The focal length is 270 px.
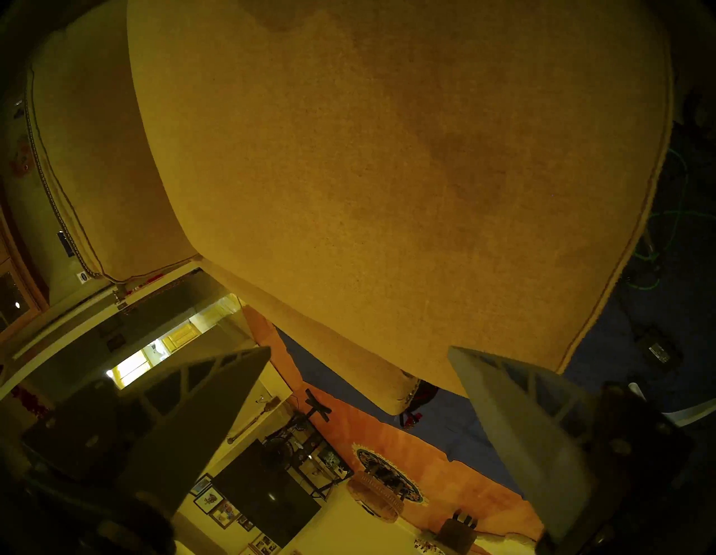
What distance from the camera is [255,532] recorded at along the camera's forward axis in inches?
131.58

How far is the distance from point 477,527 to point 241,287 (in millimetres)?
3252

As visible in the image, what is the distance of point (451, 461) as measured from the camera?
5.976 feet

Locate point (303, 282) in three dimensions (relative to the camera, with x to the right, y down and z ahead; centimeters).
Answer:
(-6.3, 0.6, 31.9)

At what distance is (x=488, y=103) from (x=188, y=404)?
0.17m

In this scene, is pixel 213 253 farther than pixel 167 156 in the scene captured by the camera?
Yes

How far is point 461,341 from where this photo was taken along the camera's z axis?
0.724ft

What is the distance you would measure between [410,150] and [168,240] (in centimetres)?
64.7

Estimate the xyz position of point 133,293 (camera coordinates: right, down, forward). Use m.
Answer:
(-1.317, 0.086, 1.433)

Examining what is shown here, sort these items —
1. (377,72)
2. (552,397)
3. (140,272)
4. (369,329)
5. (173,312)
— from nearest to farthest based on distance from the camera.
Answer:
1. (552,397)
2. (377,72)
3. (369,329)
4. (140,272)
5. (173,312)

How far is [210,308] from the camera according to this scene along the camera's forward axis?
376.2 centimetres

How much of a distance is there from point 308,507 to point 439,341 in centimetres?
464.1

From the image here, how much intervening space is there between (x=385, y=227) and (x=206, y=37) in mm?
243

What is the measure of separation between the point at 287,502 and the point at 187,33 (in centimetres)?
466.5

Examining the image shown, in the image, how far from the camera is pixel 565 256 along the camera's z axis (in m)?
0.15

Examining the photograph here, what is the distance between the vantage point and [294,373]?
300.8cm

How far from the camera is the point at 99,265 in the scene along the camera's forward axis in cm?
56.1

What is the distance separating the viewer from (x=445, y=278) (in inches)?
7.60

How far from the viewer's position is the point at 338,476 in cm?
369.2

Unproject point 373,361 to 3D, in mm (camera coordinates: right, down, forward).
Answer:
(25, 132, 429)

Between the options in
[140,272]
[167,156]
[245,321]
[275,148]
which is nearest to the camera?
[275,148]

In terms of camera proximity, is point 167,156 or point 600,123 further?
point 167,156

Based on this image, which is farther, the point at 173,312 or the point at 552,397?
the point at 173,312
